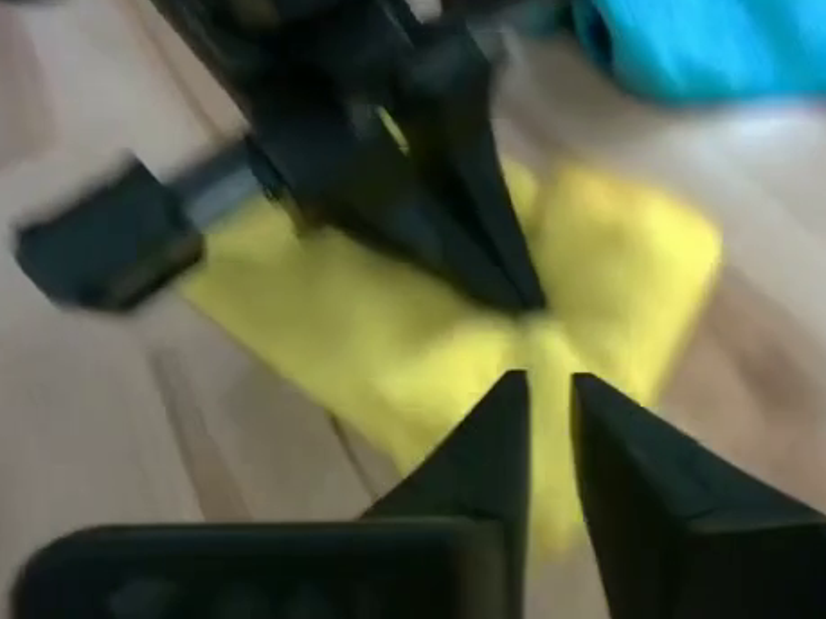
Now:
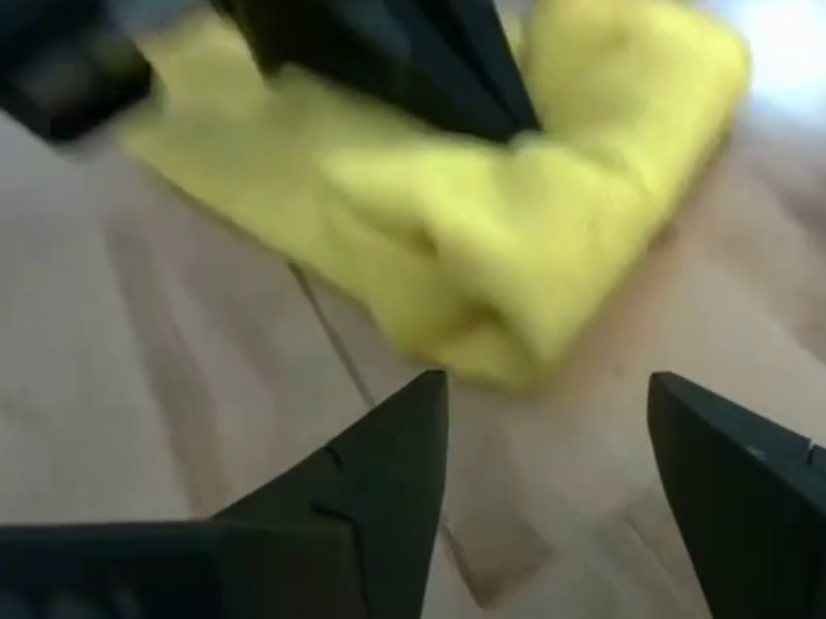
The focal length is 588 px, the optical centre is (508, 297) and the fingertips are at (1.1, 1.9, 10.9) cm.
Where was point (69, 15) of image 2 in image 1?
[159, 239]
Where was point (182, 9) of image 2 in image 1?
[242, 199]
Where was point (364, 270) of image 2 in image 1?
[392, 432]
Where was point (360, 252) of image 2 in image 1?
[390, 414]
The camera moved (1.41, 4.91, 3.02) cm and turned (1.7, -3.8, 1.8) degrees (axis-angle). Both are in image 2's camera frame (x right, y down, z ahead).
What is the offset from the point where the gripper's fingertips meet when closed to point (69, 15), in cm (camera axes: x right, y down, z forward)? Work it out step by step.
In image 1: (159, 239)
Lens distortion: small
Without the rotation = (159, 239) rotated by (-1.7, 3.8, -1.8) degrees = (209, 268)
Disparity in y = 268 - 15 = 253 px
Pixels from centre = 268 - 297 = -29 px
Depth = (focal length × move down - pixels from centre × move ahead) / disparity = (588 × 4.91 - (-29) × 3.02) / 253 = (2887.08 - (-87.58)) / 253 = 2974.66 / 253 = 11.8 cm
Right of the camera = (x - centre x) × depth / focal length = (69 - 508) × 11.8 / 588 = -8.8 cm
Down from the camera = (y - centre y) × depth / focal length = (15 - 297) × 11.8 / 588 = -5.7 cm
From the fingertips = (right, down, depth) - fingertips = (-8.8, -5.7, 11.8) - (1.1, 1.9, 10.9) = (-9.9, -7.6, 0.9) cm
If I closed now, would that point be between the fingertips? no
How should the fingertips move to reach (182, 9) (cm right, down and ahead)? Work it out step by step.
In image 1: (242, 199)
Lens distortion: small
Without the rotation = (242, 199) rotated by (-1.7, 3.8, -1.8) degrees = (286, 227)
Disparity in y = 227 - 9 = 218 px
Pixels from centre = 227 - 297 = -70 px
Depth = (focal length × move down - pixels from centre × move ahead) / disparity = (588 × 4.91 - (-70) × 3.02) / 218 = (2887.08 - (-211.4)) / 218 = 3098.48 / 218 = 14.2 cm
Right of the camera = (x - centre x) × depth / focal length = (182 - 508) × 14.2 / 588 = -7.9 cm
Down from the camera = (y - centre y) × depth / focal length = (9 - 297) × 14.2 / 588 = -7.0 cm
From the fingertips = (right, down, depth) - fingertips = (-7.9, -7.0, 14.2) - (1.1, 1.9, 10.9) = (-9.0, -8.9, 3.3) cm
If I closed now, would that point be between the fingertips? no
